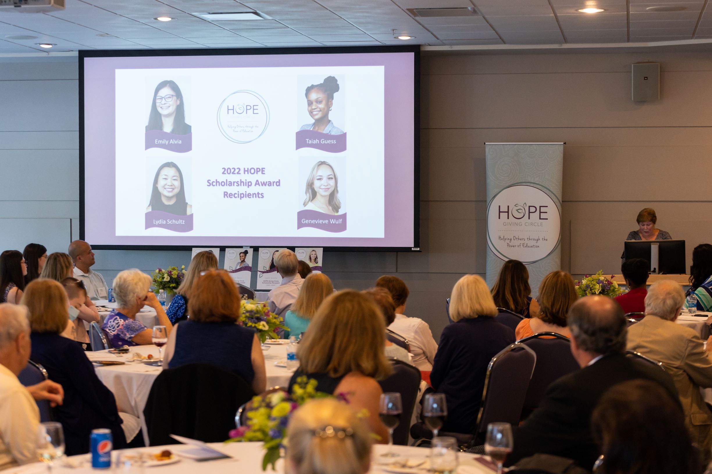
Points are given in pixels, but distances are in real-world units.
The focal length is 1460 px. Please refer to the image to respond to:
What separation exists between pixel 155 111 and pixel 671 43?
20.5 feet

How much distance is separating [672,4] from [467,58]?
178 inches

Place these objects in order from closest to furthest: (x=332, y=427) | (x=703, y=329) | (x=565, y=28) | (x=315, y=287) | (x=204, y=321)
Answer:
(x=332, y=427) < (x=204, y=321) < (x=315, y=287) < (x=703, y=329) < (x=565, y=28)

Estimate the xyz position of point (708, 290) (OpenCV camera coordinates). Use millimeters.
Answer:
(3037, 457, 12602)

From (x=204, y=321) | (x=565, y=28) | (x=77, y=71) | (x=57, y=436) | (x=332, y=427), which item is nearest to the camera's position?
(x=332, y=427)

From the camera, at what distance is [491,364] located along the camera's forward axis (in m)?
7.12

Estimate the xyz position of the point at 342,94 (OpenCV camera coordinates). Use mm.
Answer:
(-159, -1695, 17406)

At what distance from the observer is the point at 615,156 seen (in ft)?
56.1

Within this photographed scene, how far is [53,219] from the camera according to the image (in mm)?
19172

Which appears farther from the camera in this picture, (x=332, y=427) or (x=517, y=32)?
(x=517, y=32)

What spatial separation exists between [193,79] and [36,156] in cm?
272

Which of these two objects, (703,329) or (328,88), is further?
(328,88)

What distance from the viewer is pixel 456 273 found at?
58.3 feet

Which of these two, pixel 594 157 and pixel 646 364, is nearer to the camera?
pixel 646 364

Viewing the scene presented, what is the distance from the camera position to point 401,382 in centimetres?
624

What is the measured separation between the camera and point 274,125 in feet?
58.3

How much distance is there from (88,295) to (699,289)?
6.11 meters

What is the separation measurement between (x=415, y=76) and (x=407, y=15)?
2.68 metres

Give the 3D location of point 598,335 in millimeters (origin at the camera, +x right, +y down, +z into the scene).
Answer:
(781, 317, 4719)

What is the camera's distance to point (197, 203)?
18000 mm

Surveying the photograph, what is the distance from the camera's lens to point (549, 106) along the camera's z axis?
680 inches

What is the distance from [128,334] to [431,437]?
2.63 m

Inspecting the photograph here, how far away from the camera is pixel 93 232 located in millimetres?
18297
